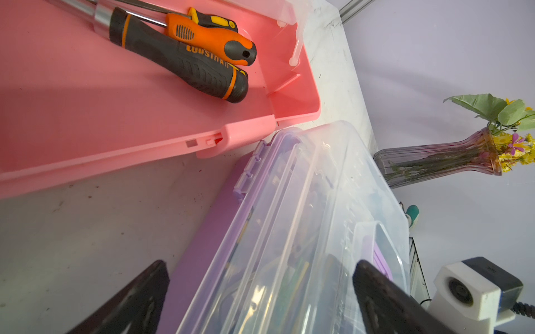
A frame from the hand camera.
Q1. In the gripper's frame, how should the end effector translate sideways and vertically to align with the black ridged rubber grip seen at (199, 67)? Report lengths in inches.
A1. left by 2.3 in and up by 3.3 in

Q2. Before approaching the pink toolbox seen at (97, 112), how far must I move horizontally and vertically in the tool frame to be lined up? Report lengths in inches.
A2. left by 4.8 in and up by 2.3 in

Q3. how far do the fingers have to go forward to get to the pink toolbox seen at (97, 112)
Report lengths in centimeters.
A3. approximately 7.6 cm

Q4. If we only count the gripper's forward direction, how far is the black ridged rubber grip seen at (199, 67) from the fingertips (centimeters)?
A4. approximately 12.4 cm

